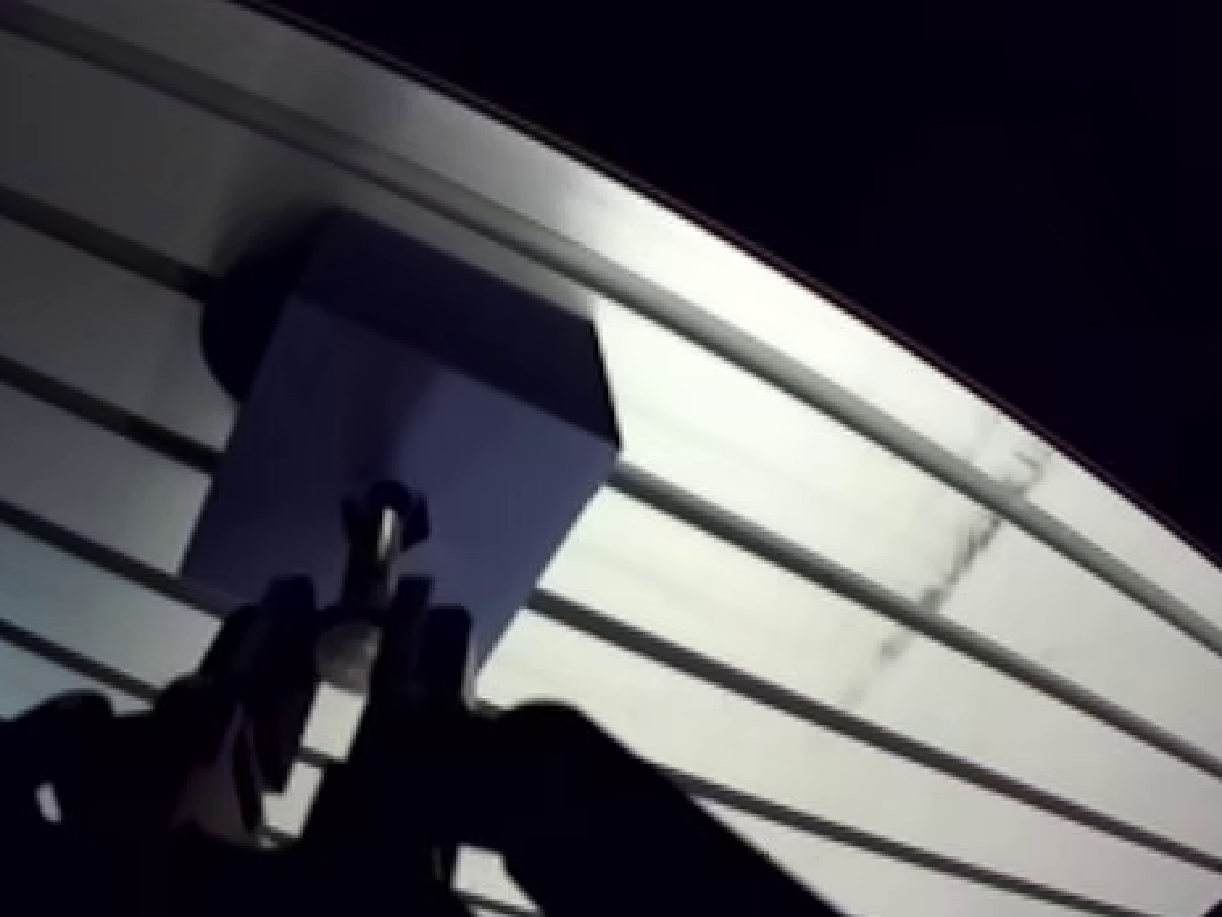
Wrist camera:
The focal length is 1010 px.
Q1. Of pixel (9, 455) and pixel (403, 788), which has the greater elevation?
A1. Pixel (403, 788).

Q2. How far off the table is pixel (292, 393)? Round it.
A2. 0.07 metres.

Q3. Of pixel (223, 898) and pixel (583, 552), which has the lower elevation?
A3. Pixel (583, 552).

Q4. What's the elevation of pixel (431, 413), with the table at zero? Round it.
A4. 0.07 metres.

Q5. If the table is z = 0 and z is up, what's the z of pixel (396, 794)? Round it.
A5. 0.18 metres.

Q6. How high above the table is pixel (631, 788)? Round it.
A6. 0.17 metres.

